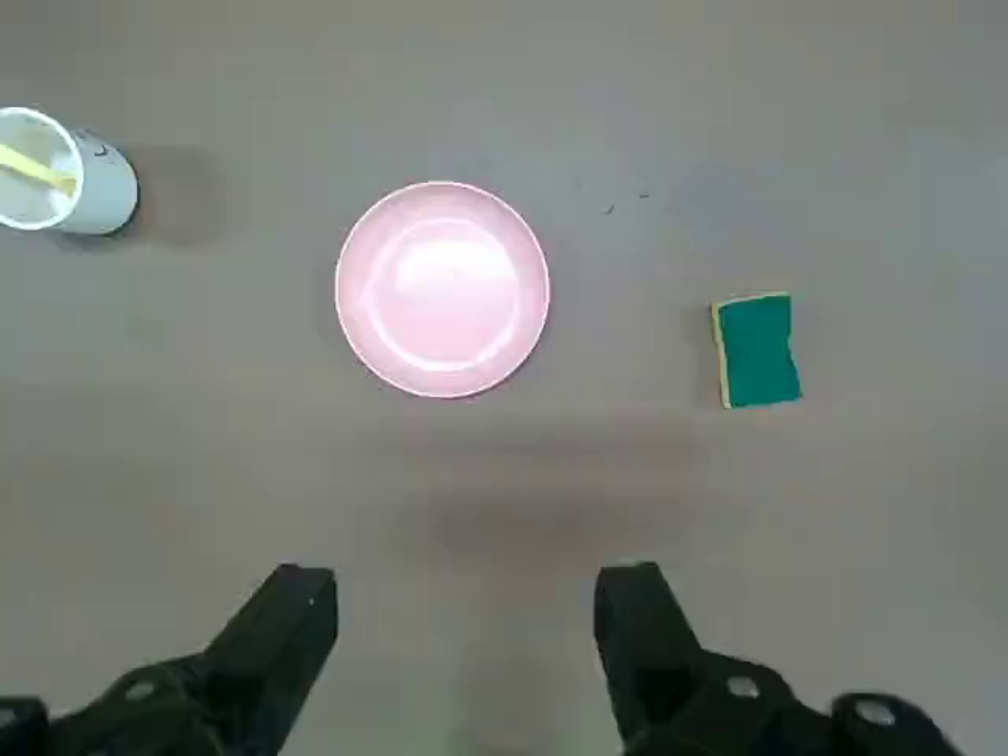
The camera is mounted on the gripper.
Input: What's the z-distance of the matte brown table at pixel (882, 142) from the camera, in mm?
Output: 565 millimetres.
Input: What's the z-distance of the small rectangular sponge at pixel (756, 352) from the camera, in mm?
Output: 568 millimetres.
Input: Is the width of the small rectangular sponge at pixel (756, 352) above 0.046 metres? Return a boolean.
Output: True
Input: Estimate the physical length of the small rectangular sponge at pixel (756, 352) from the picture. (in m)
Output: 0.103 metres.
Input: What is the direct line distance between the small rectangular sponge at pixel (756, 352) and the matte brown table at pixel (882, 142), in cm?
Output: 22.9 centimetres.
